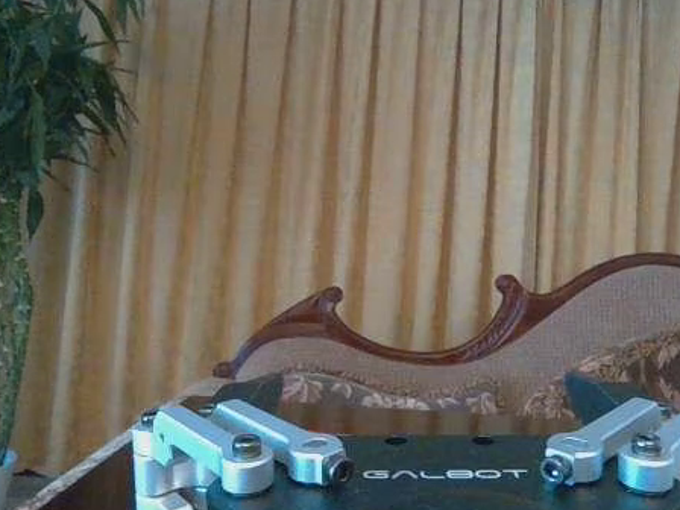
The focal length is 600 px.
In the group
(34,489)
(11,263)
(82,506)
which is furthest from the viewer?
(34,489)

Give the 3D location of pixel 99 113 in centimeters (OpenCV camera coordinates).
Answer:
(-81.8, -48.7, 211.5)

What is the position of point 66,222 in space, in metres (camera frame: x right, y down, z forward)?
(-1.071, -0.129, 2.450)

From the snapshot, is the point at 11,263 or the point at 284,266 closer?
the point at 11,263

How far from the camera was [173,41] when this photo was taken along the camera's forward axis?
8.075 feet

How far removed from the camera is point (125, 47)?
2446 mm

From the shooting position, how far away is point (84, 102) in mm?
1992

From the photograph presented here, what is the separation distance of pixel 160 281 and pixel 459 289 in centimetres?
119.6

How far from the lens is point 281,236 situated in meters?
2.44

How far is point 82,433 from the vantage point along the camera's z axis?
2.45 metres

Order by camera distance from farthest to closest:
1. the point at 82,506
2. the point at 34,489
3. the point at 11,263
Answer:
the point at 34,489 → the point at 11,263 → the point at 82,506

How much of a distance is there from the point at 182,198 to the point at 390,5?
1158 millimetres

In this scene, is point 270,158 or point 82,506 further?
point 270,158

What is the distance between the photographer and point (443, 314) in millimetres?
2411

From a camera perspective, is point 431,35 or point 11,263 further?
point 431,35

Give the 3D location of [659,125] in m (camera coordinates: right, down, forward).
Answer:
(1.357, -0.552, 2.412)

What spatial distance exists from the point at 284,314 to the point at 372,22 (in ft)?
4.28

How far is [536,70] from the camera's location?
94.12 inches

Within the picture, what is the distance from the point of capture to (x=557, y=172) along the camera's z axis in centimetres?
241.2

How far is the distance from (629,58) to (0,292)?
2.49 metres

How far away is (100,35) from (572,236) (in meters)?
2.07

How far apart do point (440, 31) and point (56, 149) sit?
1.51 metres

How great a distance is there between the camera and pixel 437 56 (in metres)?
2.43
